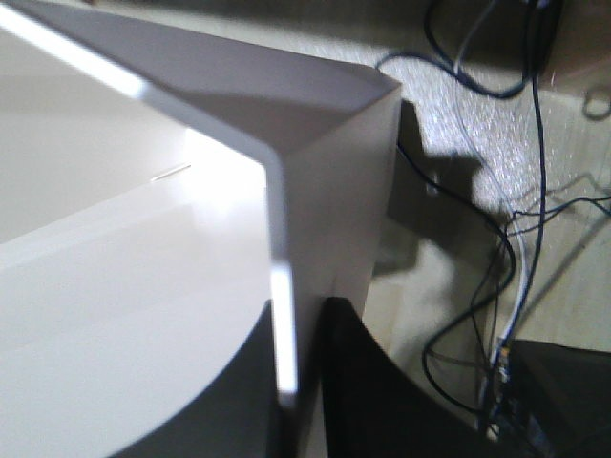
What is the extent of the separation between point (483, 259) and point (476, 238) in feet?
0.12

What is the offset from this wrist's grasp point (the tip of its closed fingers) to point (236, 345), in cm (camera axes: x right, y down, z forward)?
(-4.4, 5.3, 17.4)

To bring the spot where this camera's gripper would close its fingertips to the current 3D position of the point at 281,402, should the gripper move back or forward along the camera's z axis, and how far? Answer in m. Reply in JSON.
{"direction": "back", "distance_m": 0.045}

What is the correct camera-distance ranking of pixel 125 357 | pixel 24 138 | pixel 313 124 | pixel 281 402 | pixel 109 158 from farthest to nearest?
pixel 109 158, pixel 24 138, pixel 125 357, pixel 313 124, pixel 281 402

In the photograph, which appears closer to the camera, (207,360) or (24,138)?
(207,360)

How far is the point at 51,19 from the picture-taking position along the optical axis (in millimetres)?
103

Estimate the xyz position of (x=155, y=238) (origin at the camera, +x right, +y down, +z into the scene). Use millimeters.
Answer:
(-130, 21, 407)

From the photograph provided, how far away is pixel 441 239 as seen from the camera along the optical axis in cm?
76.4

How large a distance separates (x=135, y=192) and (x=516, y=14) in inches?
23.24

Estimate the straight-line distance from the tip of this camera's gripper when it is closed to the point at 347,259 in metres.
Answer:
0.07

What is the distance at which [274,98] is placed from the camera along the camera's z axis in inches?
5.45

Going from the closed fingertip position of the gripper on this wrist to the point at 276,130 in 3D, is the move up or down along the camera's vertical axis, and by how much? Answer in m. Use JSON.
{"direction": "up", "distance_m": 0.048}

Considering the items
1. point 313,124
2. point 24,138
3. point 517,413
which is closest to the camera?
point 313,124

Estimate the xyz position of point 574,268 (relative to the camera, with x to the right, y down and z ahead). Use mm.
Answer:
(413, 86, 737)

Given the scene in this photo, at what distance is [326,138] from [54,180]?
0.35 m

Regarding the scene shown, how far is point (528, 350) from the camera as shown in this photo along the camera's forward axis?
28.14 inches

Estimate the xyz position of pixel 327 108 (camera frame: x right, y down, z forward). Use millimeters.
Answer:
(7, -36, 161)

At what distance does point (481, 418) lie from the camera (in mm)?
757

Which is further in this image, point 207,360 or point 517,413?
point 517,413

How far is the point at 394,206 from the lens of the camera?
0.78m

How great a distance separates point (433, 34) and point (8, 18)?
71.6cm

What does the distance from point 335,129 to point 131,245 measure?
30.2 centimetres

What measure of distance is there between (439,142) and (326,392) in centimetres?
70.9

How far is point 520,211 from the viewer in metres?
0.74

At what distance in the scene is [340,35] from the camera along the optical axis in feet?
2.45

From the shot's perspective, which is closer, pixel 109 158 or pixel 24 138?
pixel 24 138

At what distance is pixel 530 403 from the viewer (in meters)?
0.63
